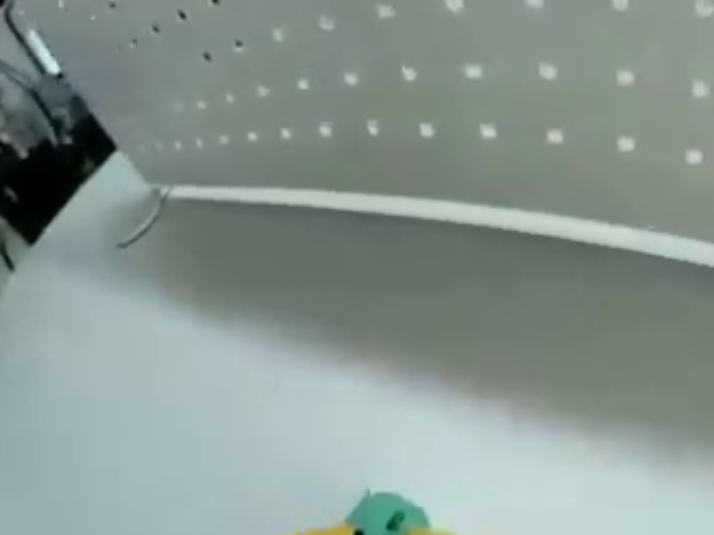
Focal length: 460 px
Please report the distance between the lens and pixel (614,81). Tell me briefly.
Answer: The depth at pixel (614,81) is 0.118 metres.
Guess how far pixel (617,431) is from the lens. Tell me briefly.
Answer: Pixel (617,431) appears at a camera distance of 0.121 metres.
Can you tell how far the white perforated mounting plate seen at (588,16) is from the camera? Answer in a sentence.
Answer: The depth of the white perforated mounting plate seen at (588,16) is 0.107 metres.
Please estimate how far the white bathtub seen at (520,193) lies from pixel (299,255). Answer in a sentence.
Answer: I'd need a view that shows the white bathtub, and this one doesn't.
